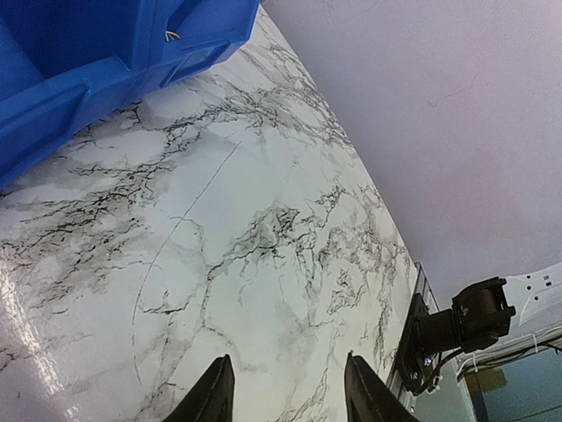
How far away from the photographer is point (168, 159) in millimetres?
188

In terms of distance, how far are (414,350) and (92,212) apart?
0.404 m

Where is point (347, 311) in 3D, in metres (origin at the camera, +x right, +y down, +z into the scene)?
(0.060, 0.093, 0.279)

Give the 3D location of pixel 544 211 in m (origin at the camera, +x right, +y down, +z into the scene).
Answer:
(0.512, -0.011, 0.433)

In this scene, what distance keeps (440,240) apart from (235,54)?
51.0 centimetres

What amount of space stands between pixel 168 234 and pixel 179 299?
3.9 cm

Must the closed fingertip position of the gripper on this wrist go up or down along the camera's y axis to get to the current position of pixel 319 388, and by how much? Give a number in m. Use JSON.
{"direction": "down", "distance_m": 0.079}

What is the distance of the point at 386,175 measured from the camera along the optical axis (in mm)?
577

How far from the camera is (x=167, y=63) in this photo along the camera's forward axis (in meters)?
0.141

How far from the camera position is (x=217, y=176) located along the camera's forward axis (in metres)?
0.219

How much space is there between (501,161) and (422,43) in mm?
275

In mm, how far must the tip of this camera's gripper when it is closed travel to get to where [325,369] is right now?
146

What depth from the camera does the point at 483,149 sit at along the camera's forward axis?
1.551ft

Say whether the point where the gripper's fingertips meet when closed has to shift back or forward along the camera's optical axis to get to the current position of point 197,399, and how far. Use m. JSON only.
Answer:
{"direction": "back", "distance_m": 0.028}

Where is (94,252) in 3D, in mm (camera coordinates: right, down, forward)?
(-95, 18, 125)

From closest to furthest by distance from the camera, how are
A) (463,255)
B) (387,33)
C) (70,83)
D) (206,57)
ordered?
(70,83), (206,57), (387,33), (463,255)

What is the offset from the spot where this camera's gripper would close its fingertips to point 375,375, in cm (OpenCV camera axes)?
(2.5, -0.7, -1.8)

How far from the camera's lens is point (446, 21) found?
0.436m

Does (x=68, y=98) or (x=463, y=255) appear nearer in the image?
(x=68, y=98)

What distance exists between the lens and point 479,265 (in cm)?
52.4

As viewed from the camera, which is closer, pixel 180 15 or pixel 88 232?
pixel 88 232

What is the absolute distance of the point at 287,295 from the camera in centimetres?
22.3

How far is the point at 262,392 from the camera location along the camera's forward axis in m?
0.164

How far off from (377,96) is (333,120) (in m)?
0.125

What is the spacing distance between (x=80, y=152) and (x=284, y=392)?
197 mm

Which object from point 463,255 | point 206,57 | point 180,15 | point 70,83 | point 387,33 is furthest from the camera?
point 463,255

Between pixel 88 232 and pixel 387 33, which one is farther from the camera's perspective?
pixel 387 33
